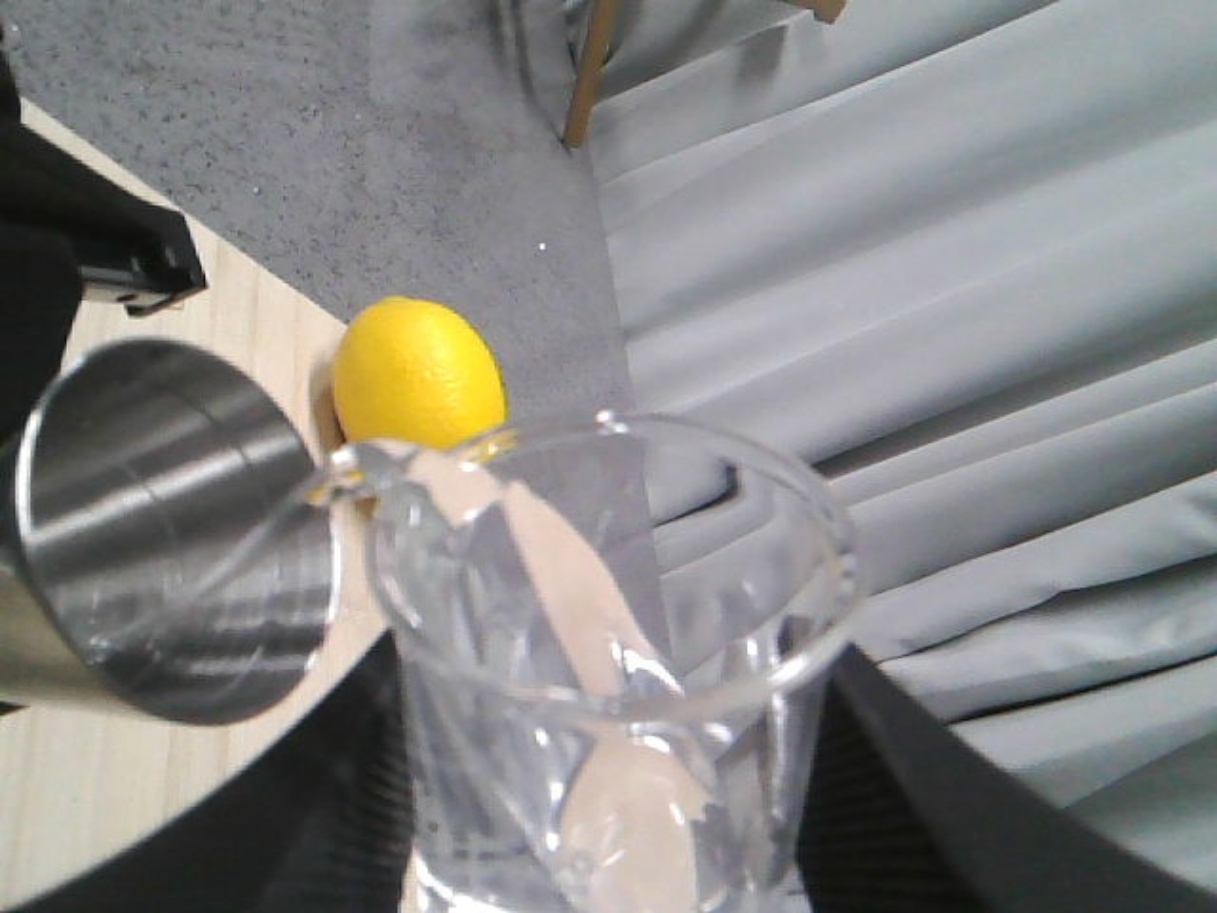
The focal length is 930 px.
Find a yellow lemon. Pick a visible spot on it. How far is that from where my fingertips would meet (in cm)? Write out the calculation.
Where the fingertips would meet: pixel (621, 688), depth ≈ 11.7 cm
Yellow lemon: pixel (415, 371), depth ≈ 34.5 cm
Ahead = object depth − fingertip depth = 34.5 − 11.7 = 22.8 cm
Right of the fingertips ≈ -7.5 cm
Down from the fingertips ≈ -5.5 cm
Distance = √(ahead² + right² + down²) = √(22.8² + (-7.5)² + (-5.5)²) = 24.6 cm
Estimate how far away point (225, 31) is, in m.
0.438
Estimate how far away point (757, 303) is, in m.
0.804
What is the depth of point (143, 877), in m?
0.065
